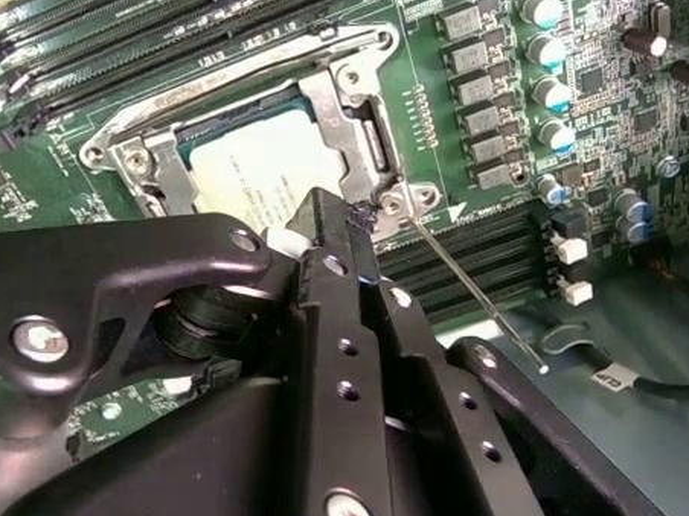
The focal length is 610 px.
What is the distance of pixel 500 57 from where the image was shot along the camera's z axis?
0.186 metres

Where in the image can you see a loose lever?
(479, 297)

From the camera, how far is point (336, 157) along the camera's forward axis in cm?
18.8

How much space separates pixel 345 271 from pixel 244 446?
56mm

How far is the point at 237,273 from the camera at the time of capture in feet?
0.340

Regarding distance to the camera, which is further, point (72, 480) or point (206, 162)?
point (206, 162)

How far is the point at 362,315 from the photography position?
0.419ft

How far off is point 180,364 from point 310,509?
0.050 meters

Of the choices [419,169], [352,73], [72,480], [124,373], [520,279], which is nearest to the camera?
[72,480]

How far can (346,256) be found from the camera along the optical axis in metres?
0.132

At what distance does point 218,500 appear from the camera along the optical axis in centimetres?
6.5

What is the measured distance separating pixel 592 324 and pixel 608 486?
0.143m

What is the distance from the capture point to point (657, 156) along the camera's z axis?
0.216 m

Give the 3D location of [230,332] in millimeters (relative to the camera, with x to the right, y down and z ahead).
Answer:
(-21, 14, 108)

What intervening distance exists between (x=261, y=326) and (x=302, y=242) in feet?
0.098

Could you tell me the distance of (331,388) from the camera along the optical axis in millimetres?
82

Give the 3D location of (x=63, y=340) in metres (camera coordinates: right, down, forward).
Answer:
(-0.033, 0.010, 0.067)
